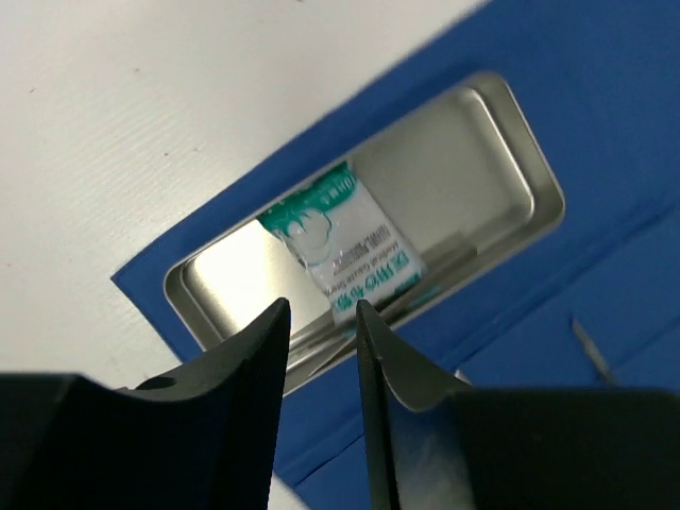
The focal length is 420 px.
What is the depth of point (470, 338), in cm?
25.2
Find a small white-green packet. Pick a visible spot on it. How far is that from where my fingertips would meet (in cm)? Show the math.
Where the fingertips would meet: at (321, 307), depth ≈ 14.9 cm
Small white-green packet: at (332, 223), depth ≈ 20.7 cm
Forward = object depth - fingertip depth = 20.7 - 14.9 = 5.8 cm
Right of the fingertips ≈ 0.3 cm
Down from the fingertips ≈ -3.5 cm
Total distance = sqrt(forward^2 + right^2 + down^2) = sqrt(5.8^2 + 0.3^2 + (-3.5)^2) = 6.8 cm
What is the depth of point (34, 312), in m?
0.229
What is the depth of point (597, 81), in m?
0.237
